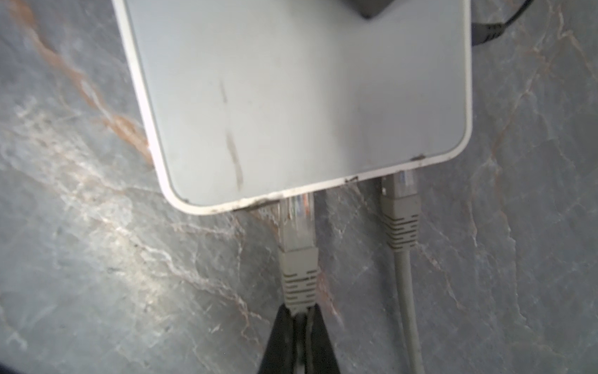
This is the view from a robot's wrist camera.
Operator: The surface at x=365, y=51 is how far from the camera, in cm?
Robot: 7.3 centimeters.
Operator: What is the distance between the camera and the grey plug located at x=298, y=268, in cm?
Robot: 8.4 centimeters.
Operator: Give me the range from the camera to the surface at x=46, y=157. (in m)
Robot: 0.076 meters.
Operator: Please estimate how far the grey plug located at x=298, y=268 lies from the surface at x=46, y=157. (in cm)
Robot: 9.0 centimeters.
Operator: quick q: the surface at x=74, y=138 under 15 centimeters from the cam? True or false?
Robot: True.
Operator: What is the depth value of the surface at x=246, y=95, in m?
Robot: 0.070 meters.
